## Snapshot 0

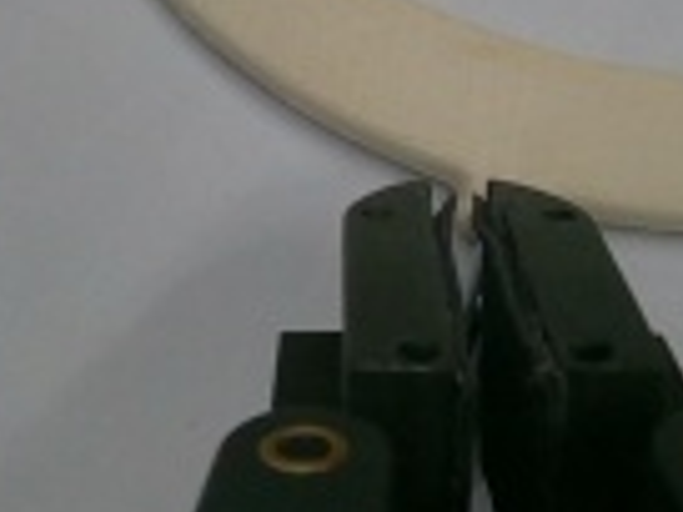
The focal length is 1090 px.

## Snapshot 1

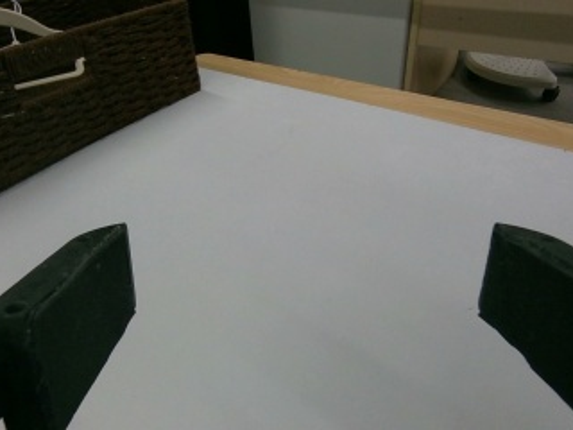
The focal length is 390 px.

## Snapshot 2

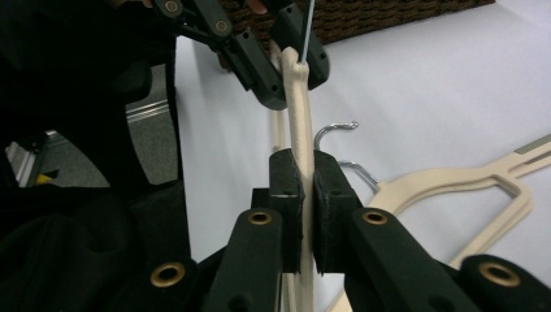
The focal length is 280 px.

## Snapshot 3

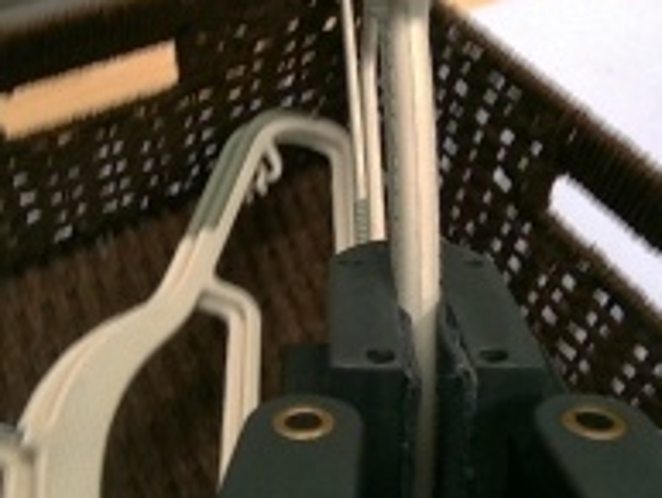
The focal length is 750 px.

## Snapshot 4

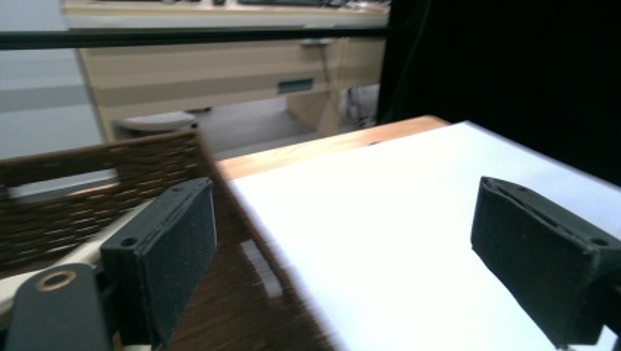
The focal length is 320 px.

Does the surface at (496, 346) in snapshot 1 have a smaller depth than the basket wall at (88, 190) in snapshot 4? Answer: Yes
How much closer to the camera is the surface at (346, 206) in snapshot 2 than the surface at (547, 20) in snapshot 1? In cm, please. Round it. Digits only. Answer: 110
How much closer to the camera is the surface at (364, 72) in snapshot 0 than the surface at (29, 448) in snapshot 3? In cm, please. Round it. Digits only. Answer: 9
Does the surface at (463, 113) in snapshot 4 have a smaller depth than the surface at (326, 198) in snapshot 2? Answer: No
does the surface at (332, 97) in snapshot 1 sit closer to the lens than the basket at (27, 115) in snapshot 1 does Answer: No
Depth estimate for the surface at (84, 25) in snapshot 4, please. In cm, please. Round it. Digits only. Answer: 106
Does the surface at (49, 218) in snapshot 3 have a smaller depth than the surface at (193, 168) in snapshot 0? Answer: No
